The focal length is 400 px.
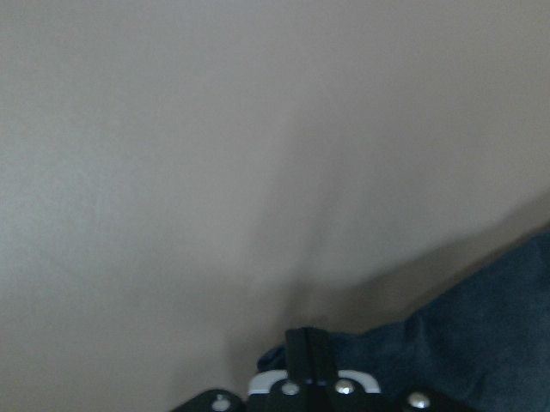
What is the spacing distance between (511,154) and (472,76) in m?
0.046

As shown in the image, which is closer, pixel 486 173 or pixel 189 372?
pixel 189 372

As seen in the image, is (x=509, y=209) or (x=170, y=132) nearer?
(x=170, y=132)

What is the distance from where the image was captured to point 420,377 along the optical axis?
167 mm

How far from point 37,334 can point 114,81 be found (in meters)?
0.100

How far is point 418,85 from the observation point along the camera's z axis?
0.201 meters

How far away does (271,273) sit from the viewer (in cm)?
16.6

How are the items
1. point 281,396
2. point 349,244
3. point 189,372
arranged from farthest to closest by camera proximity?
point 349,244 > point 189,372 > point 281,396

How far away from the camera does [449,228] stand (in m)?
0.189

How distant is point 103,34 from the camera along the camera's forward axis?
0.162 metres

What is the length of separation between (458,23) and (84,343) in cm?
23.4

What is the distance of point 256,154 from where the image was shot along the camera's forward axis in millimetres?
172

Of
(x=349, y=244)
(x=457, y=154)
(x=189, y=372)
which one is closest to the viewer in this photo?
(x=189, y=372)

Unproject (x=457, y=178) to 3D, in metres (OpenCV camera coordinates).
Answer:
(0.091, -0.015, 0.199)

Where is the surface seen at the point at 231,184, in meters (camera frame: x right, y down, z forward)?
(-0.018, -0.010, 0.166)

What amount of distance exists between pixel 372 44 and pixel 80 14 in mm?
130

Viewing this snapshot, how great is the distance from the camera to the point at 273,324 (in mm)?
160

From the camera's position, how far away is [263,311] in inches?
6.28

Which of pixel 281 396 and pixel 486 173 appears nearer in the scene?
pixel 281 396

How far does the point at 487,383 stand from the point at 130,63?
0.199 m

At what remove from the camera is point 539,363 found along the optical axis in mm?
173

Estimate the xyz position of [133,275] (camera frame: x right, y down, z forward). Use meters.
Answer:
(-0.054, 0.025, 0.152)

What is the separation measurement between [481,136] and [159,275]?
0.172m
